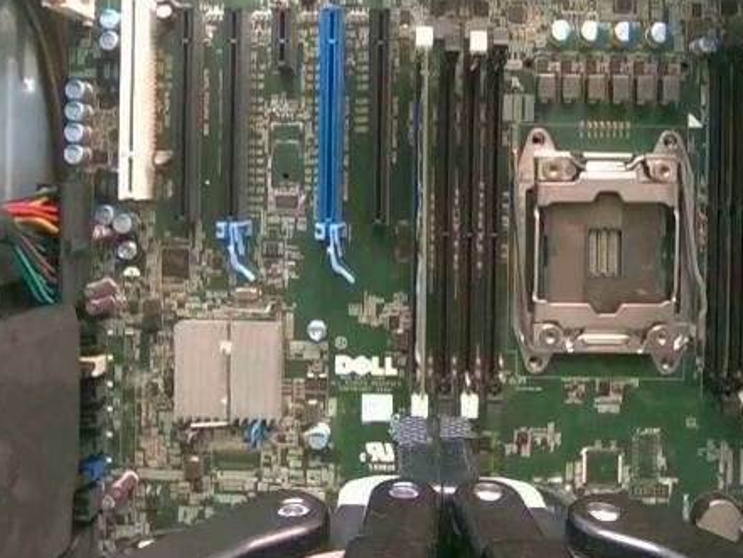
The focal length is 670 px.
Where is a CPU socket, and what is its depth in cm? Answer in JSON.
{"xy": [598, 289], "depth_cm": 28.1}
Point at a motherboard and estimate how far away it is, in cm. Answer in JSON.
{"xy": [457, 159], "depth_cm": 28.3}
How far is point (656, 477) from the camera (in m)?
0.283
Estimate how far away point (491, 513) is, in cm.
9.0
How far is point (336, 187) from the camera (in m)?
0.279
